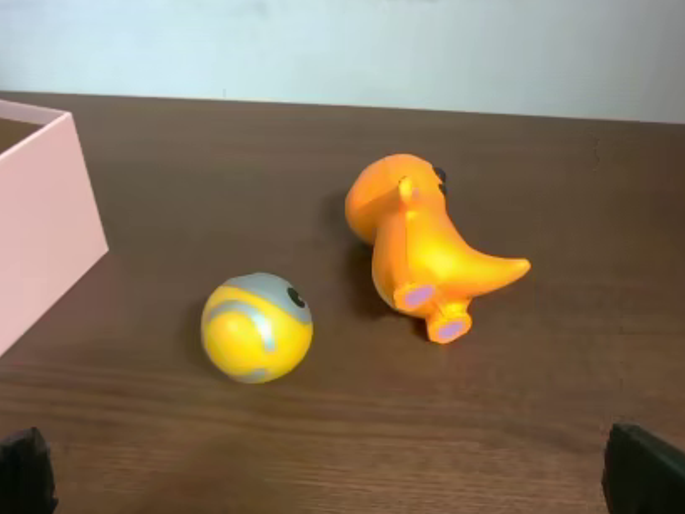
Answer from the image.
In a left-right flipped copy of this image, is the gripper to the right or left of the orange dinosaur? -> right
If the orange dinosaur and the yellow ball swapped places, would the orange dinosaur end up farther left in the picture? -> yes
